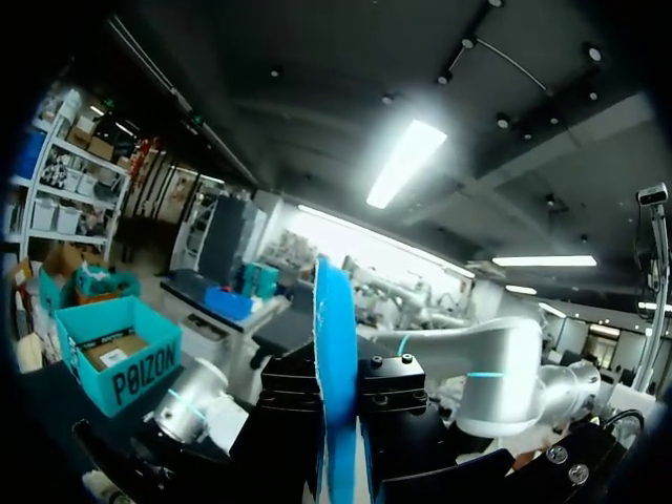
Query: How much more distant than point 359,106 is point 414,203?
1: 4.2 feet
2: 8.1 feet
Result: 2
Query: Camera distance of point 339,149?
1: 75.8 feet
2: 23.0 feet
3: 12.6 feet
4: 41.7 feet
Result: 3
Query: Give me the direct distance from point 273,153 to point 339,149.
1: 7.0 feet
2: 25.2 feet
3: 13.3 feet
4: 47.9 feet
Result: 1
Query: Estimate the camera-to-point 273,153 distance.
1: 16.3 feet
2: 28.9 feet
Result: 1
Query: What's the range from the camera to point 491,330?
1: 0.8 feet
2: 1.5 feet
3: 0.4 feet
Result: 1
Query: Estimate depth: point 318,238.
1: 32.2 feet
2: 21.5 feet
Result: 2
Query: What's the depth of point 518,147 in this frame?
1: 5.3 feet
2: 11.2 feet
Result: 1
